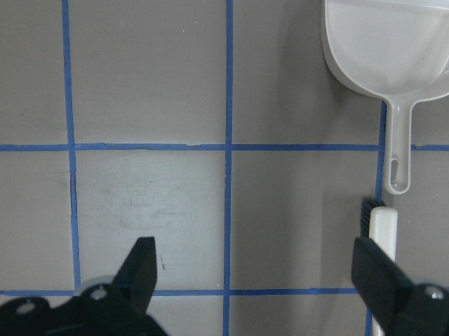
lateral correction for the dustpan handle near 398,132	right
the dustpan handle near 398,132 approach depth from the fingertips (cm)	29.0
